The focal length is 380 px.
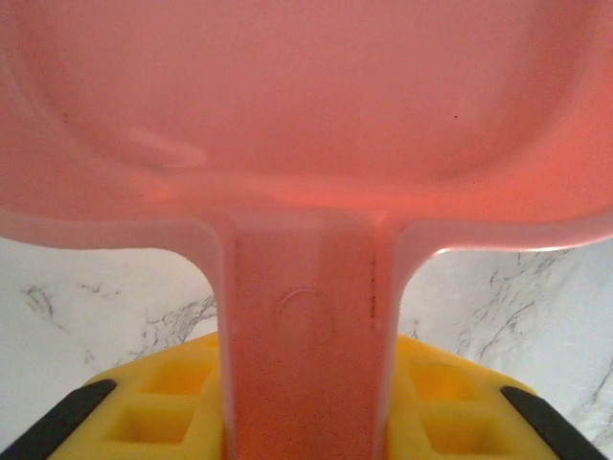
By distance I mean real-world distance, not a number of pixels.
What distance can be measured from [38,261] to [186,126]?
0.263 feet

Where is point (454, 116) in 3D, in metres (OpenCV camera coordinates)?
(0.035, -0.026, 0.088)

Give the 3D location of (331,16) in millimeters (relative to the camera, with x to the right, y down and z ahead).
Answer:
(6, -47, 84)

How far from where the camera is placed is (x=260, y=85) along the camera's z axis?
0.287 feet

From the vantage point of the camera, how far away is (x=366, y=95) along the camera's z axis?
0.287 feet

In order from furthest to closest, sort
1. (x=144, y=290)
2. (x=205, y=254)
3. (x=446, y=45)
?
(x=144, y=290), (x=446, y=45), (x=205, y=254)

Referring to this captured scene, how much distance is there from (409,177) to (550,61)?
3.9cm

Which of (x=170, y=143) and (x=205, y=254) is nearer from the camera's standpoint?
(x=205, y=254)

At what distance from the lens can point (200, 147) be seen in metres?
0.092

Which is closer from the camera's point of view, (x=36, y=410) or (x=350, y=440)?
(x=350, y=440)

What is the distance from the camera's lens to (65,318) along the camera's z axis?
0.443 ft

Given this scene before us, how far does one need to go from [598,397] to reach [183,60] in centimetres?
21.1

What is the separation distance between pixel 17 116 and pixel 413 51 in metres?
0.089

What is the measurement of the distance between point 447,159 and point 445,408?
55 mm

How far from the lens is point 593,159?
68 mm

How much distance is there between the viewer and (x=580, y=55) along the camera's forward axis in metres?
0.078

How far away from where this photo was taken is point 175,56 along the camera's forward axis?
0.086 m

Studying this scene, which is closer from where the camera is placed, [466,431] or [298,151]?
[466,431]

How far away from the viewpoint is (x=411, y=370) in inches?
2.76

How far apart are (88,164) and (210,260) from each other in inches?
1.99

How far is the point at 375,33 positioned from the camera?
0.276ft

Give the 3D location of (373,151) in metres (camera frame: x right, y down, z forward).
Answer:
(0.016, -0.018, 0.090)

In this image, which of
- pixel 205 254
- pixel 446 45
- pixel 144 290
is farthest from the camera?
pixel 144 290
